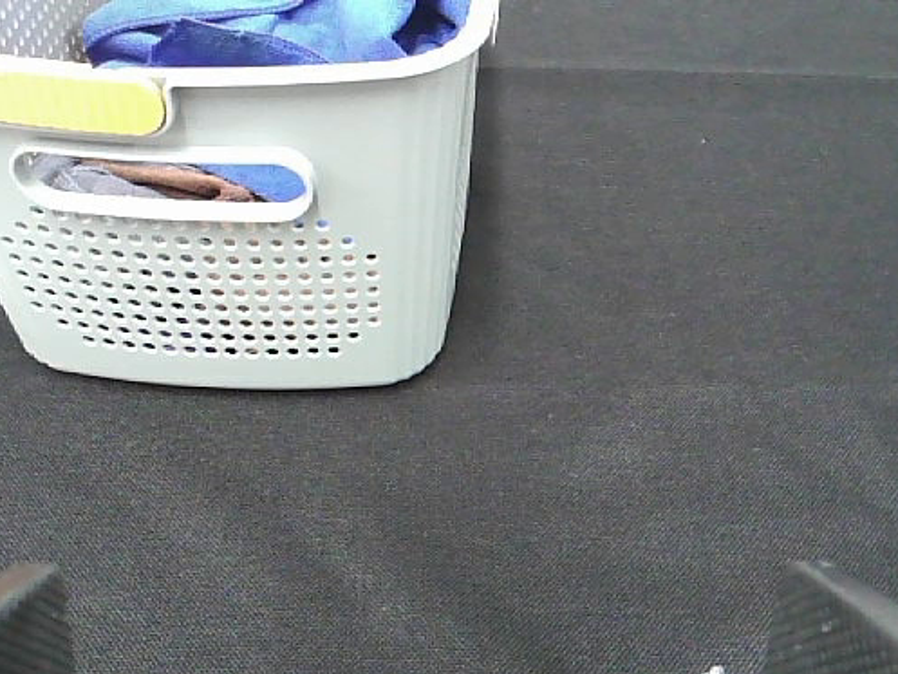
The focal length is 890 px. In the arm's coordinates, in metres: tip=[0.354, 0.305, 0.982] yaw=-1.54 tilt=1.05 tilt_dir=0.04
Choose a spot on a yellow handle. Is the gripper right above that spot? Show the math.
Yellow handle: at (51, 94)
Going straight down, the gripper lands: below the image
Gap right in the image ~ -0.134 m
Gap up in the image ~ 0.240 m
Image right, in the arm's axes = (cos(yaw), sin(yaw)) = (cos(-1.54), sin(-1.54)) = (0.031, -1.000)
Image up, in the arm's axes = (-sin(yaw), cos(yaw)) = (1.000, 0.031)
Move = gap right * image right + gap up * image up = -0.134 * (0.031, -1.000) + 0.240 * (1.000, 0.031) = (0.236, 0.141) m
Goal = tip + move = (0.354, 0.305) + (0.236, 0.141) = (0.590, 0.446) m
Distance to move = sqrt(0.236**2 + 0.141**2) = 0.275 m
Lined up (within 0.02 m)? 0.275 >= 0.02, so no
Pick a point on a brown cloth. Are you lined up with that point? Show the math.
Brown cloth: at (179, 181)
Going straight down, the gripper lands: below the image
Gap right in the image ~ -0.103 m
Gap up in the image ~ 0.264 m
Image right, in the arm's axes = (cos(yaw), sin(yaw)) = (cos(-1.54), sin(-1.54)) = (0.031, -1.000)
Image up, in the arm's axes = (-sin(yaw), cos(yaw)) = (1.000, 0.031)
Move = gap right * image right + gap up * image up = -0.103 * (0.031, -1.000) + 0.264 * (1.000, 0.031) = (0.261, 0.111) m
Goal = tip + move = (0.354, 0.305) + (0.261, 0.111) = (0.615, 0.416) m
Distance to move = sqrt(0.261**2 + 0.111**2) = 0.284 m
Lined up (within 0.02 m)? 0.284 >= 0.02, so no
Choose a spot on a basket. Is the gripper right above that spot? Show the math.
Basket: at (320, 290)
Going straight down, the gripper lands: below the image
Gap right in the image ~ -0.045 m
Gap up in the image ~ 0.248 m
Image right, in the arm's axes = (cos(yaw), sin(yaw)) = (cos(-1.54), sin(-1.54)) = (0.031, -1.000)
Image up, in the arm's axes = (-sin(yaw), cos(yaw)) = (1.000, 0.031)
Move = gap right * image right + gap up * image up = -0.045 * (0.031, -1.000) + 0.248 * (1.000, 0.031) = (0.247, 0.053) m
Goal = tip + move = (0.354, 0.305) + (0.247, 0.053) = (0.601, 0.358) m
Distance to move = sqrt(0.247**2 + 0.053**2) = 0.253 m
Lined up (within 0.02 m)? 0.253 >= 0.02, so no
